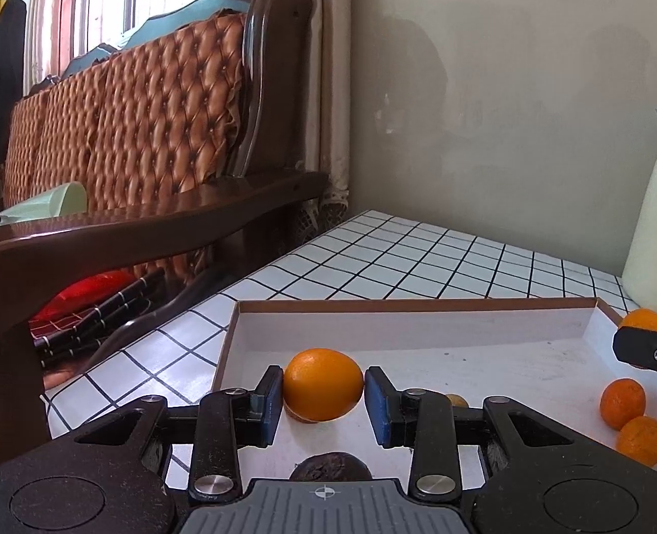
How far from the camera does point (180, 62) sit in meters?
0.564

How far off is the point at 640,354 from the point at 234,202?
426 millimetres

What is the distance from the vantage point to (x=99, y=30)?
1.298 m

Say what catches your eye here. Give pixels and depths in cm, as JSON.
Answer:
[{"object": "white tray", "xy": [407, 325], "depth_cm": 28.6}, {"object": "worktop", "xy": [376, 259], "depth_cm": 46.3}, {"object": "orange", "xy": [323, 384], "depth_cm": 13.3}]

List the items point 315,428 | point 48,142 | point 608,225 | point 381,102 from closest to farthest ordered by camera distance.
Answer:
point 315,428 → point 608,225 → point 381,102 → point 48,142

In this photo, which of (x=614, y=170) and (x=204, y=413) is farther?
(x=614, y=170)

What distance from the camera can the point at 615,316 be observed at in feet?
0.885

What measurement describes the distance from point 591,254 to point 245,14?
66.9cm

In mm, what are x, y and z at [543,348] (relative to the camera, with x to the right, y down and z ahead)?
(193, 71, 296)

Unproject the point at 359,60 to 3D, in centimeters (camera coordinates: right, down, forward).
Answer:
(5.5, -36.3, 59.4)

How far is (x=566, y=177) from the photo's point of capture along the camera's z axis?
0.483 metres

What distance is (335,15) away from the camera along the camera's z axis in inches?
21.00

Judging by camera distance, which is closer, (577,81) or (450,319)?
(450,319)

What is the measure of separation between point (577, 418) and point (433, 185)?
461mm

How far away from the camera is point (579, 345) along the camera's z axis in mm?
299

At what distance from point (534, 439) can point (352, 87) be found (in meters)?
0.653

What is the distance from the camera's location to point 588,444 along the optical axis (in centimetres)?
6.2

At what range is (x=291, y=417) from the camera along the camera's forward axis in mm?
229
